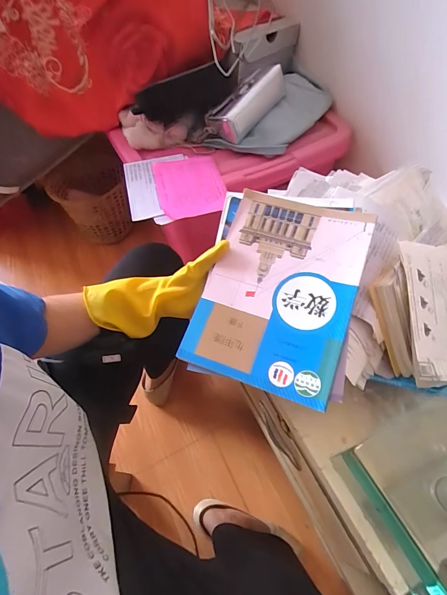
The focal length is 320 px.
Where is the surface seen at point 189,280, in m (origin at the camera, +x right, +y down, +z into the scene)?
(-0.048, -0.024, 0.451)

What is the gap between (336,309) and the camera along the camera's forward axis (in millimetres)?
388

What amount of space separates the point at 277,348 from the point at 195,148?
57.0cm

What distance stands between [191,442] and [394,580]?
51.8cm

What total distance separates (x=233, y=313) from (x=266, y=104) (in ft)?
1.854

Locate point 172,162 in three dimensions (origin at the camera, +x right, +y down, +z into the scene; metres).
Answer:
(-0.112, -0.299, 0.706)

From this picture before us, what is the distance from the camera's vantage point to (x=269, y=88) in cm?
70.2

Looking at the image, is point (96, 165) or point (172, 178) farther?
point (96, 165)

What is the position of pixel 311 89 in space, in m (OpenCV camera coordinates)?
(0.215, -0.505, 0.774)

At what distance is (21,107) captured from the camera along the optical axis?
80.3 centimetres

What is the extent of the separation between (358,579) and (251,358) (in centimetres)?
52.4

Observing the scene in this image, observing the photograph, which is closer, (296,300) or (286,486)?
(296,300)

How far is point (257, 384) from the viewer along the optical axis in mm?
372

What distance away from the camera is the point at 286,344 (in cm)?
38.5

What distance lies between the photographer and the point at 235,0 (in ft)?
2.781

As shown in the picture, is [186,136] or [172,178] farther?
[186,136]

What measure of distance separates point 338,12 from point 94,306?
34.22 inches

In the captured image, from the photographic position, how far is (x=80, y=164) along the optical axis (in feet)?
3.793

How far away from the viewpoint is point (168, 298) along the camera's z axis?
46.7 cm

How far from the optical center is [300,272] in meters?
0.416

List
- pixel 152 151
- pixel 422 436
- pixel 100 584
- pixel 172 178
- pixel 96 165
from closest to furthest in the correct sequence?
1. pixel 100 584
2. pixel 422 436
3. pixel 172 178
4. pixel 152 151
5. pixel 96 165

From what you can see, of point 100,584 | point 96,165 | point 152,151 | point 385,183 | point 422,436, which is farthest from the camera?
point 96,165

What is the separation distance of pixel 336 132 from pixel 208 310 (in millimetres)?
567
